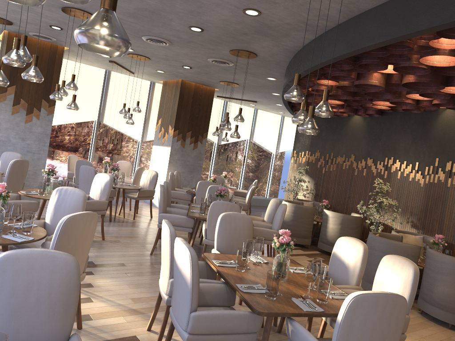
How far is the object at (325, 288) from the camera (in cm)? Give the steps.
Edge pixels: (326, 276), (320, 303)
True size ≈ 19.9 cm
Size in pixels = √((326 - 320)² + (303 - 276)²) = 28 px
Focal length ≈ 390 px
Distance = focal length × true size / size in pixels = 390 × 19.9 / 28 = 277.2 cm
